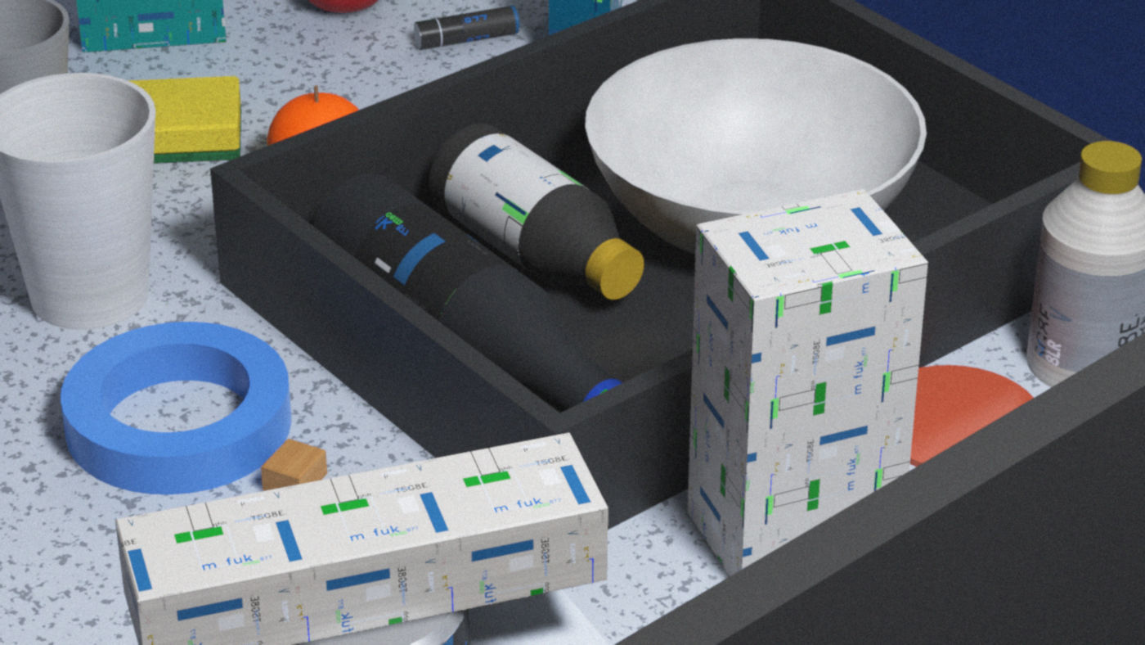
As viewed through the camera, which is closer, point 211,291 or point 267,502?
point 267,502

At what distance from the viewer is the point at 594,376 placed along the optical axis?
1.369 meters

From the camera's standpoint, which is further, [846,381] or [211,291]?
[211,291]

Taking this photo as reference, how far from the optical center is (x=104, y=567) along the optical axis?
4.338 feet

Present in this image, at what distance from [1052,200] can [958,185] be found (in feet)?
0.459

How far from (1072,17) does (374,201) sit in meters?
1.695

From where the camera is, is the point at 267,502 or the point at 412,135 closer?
the point at 267,502

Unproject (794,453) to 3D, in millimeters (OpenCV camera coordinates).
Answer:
(103, 60, 1267)

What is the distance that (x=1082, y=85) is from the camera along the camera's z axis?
289.2cm

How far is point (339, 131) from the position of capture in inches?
59.41

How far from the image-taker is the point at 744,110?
1609 millimetres

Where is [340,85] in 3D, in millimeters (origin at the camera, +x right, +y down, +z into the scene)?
(-143, -146, 1697)

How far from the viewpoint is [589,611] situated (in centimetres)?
129.6

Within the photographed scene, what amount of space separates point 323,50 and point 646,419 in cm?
50.2

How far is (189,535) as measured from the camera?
41.17 inches

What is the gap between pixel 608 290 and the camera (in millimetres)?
1471

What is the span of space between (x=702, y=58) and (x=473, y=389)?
1.146 feet

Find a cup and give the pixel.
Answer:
(81, 200)
